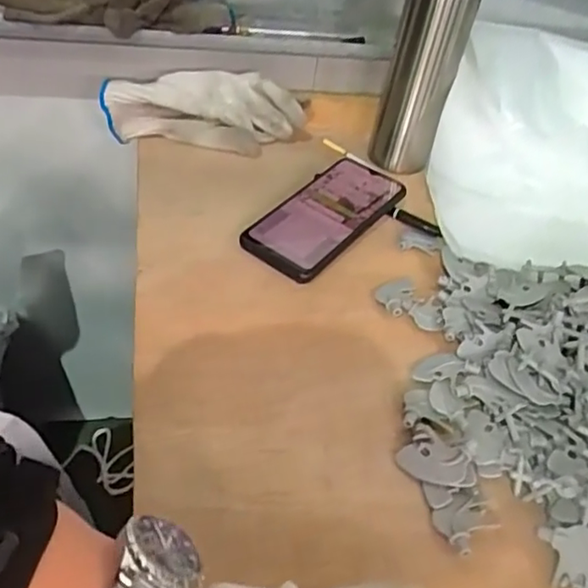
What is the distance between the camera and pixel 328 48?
0.660m

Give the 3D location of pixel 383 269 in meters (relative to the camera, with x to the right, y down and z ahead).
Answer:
(0.078, -0.022, 0.526)

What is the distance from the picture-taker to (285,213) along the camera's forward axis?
543 millimetres

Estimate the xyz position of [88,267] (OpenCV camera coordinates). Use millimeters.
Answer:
(-277, -36, 813)

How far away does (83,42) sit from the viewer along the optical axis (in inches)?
23.28

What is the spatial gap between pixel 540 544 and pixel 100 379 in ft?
2.504

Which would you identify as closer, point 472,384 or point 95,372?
point 472,384

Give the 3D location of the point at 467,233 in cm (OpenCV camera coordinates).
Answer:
(17.3, -6.1, 60.3)

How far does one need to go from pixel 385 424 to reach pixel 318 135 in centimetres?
40.5

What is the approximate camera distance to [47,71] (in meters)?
0.631

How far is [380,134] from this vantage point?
0.654 m

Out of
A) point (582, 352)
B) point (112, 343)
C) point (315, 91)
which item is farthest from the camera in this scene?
point (112, 343)

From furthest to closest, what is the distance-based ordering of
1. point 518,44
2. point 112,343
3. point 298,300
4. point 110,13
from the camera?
point 112,343
point 518,44
point 110,13
point 298,300

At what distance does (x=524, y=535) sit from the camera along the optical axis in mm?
366

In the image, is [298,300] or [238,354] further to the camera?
[298,300]

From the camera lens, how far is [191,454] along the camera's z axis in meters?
0.371

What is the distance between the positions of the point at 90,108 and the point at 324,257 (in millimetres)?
337

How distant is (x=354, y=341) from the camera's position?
0.467m

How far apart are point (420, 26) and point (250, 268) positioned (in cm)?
29.2

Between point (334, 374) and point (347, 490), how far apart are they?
8.8cm

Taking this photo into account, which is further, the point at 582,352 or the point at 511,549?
the point at 582,352

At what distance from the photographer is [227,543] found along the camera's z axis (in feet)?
1.115

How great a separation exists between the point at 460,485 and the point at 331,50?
0.485 meters
